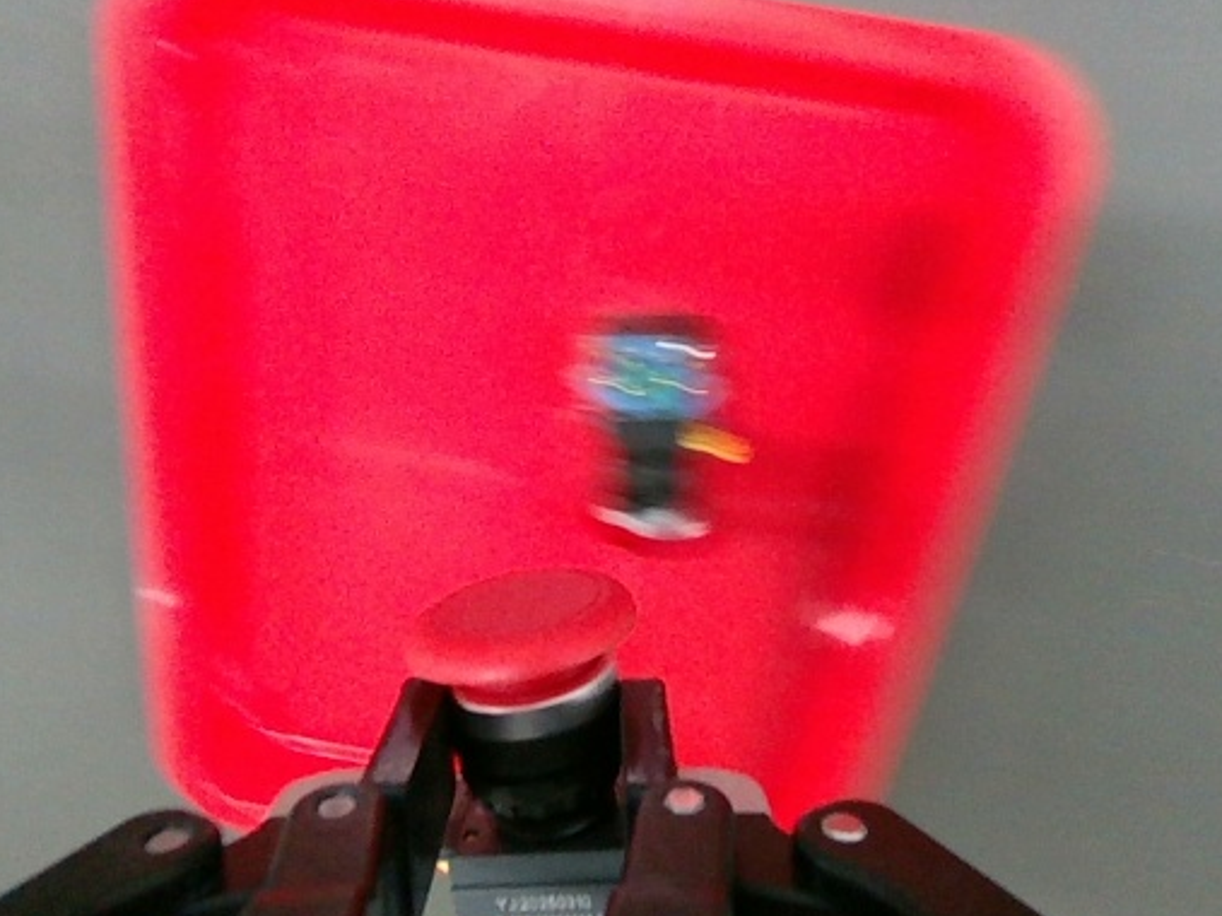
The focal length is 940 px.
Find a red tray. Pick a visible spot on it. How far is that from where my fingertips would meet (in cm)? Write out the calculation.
Where the fingertips would meet: at (536, 773), depth ≈ 16.4 cm
Red tray: at (398, 162), depth ≈ 28.2 cm
Ahead = object depth − fingertip depth = 28.2 − 16.4 = 11.8 cm
Right of the fingertips ≈ -4.9 cm
Down from the fingertips ≈ -14.0 cm
Total distance = √(ahead² + right² + down²) = √(11.8² + (-4.9)² + (-14.0)²) = 19.0 cm
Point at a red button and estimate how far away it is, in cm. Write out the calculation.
Pixel: (517, 639)
Edge pixels: (407, 647), (628, 632)
Size in pixels = √((628 − 407)² + (647 − 632)²) = 222 px
True size ≈ 3.5 cm
Distance = focal length × true size ÷ size in pixels = 940 × 3.5 ÷ 222 = 14.8 cm
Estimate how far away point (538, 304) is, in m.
0.298
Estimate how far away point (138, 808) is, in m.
0.407
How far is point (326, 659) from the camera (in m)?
0.364
